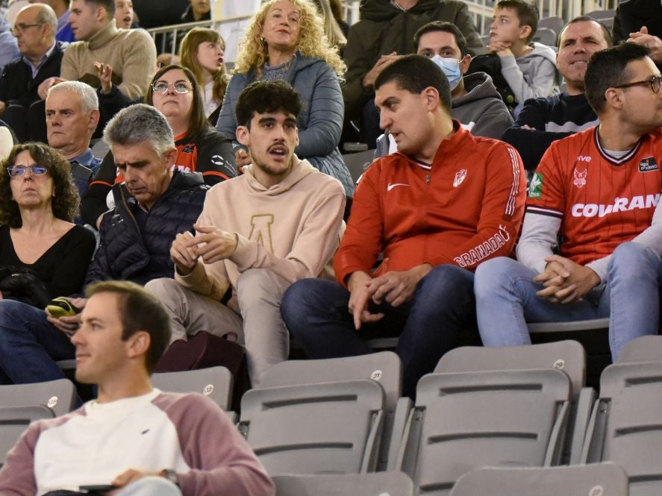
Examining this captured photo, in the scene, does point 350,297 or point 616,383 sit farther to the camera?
point 350,297

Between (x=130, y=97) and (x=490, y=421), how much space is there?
413 cm

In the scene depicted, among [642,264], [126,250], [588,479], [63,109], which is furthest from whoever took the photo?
[63,109]

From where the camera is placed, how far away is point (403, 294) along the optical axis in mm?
5114

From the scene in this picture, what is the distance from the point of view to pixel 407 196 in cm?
539

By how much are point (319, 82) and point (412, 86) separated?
5.29ft

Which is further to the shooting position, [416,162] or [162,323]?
[416,162]

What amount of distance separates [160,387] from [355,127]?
9.78ft

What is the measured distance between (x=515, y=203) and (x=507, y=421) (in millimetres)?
1092

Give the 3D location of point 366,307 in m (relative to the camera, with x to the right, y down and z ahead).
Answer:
(0.10, 0.16, 5.13)

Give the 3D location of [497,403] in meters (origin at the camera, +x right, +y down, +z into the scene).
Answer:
(0.38, 0.36, 4.40)

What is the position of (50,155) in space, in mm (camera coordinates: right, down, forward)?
(-896, -295, 5986)

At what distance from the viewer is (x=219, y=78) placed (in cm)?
799

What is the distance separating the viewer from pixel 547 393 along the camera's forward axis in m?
4.36

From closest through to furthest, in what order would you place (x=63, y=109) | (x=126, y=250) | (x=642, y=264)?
(x=642, y=264) → (x=126, y=250) → (x=63, y=109)

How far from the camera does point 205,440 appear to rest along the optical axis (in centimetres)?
396

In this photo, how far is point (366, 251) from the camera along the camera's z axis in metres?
5.37

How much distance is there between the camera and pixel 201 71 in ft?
26.1

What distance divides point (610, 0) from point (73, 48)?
298 cm

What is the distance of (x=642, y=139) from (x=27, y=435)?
207 cm

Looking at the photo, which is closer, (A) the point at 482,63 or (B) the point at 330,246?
(B) the point at 330,246

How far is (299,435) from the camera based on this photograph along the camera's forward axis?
456 centimetres

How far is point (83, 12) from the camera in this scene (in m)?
8.51
